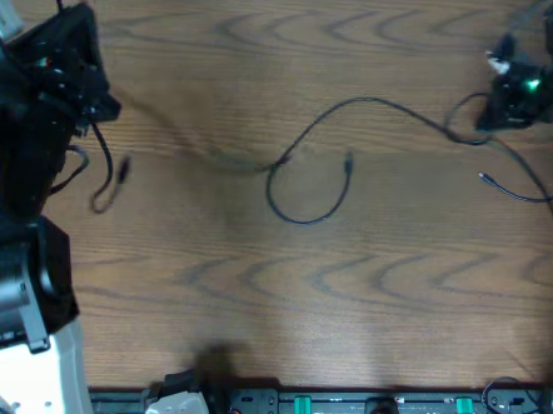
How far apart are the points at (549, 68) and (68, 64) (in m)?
0.604
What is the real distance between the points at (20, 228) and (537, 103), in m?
0.660
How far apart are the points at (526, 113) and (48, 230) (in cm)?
65.1
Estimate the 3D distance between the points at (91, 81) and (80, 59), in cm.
3.7
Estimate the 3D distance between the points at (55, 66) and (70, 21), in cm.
7.3
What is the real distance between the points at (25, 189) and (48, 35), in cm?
12.3
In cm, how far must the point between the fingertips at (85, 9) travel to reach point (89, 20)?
1.5
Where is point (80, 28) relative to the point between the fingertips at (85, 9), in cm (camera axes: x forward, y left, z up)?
-0.2, 0.3, -1.7
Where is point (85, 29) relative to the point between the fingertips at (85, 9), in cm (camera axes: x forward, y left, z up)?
-0.6, -0.3, -1.9
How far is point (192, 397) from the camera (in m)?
0.669
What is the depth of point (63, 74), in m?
0.409
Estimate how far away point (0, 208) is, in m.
0.360
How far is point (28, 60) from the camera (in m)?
0.424
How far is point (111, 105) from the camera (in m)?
0.449
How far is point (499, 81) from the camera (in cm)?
81.3
